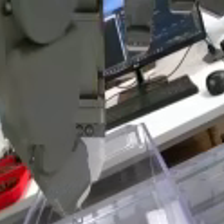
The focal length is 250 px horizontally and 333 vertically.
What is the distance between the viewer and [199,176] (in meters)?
0.27

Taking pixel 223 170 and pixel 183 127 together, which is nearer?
pixel 223 170

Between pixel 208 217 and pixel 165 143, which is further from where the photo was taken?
pixel 165 143

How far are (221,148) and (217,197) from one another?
0.225 feet

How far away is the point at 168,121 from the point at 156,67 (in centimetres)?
61.2

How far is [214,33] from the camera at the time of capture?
3.188ft

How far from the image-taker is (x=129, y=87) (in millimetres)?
1058

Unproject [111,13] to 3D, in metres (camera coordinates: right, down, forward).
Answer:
(-0.003, -0.280, 0.922)

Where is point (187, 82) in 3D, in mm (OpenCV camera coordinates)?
(240, -72, 779)

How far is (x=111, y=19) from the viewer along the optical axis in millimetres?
923

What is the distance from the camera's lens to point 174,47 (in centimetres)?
89.7

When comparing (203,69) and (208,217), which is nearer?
(208,217)

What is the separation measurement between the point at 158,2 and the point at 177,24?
0.10 metres

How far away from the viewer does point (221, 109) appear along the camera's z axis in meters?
0.57

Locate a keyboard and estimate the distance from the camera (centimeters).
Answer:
(150, 102), 75.1 centimeters

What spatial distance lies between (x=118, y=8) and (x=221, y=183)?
29.99 inches

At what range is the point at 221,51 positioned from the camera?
3.068 feet

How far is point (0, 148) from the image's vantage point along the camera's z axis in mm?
1139
